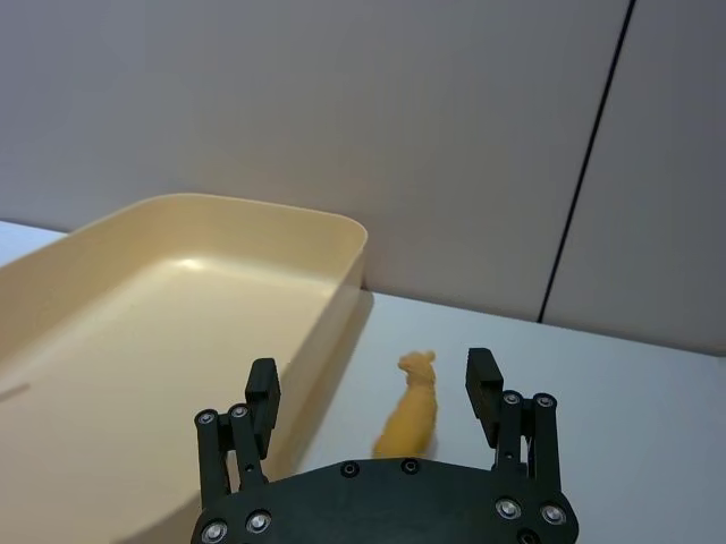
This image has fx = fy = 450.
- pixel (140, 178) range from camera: 0.503 m.
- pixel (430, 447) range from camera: 0.322 m.
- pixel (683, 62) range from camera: 0.342 m.
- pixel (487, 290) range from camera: 0.467 m.
